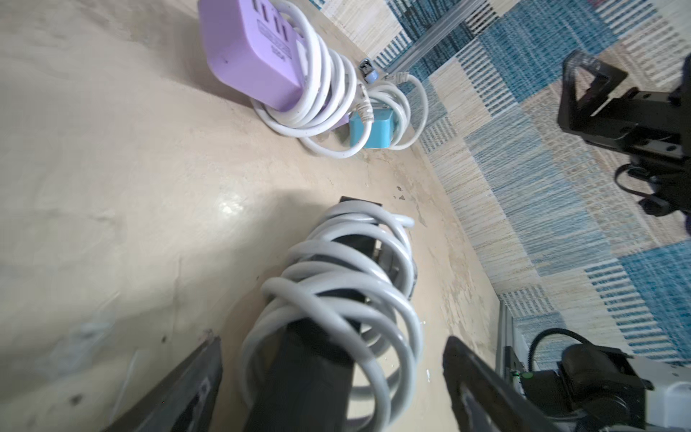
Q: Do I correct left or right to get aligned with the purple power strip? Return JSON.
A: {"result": "left"}
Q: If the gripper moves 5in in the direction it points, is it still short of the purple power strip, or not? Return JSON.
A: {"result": false}
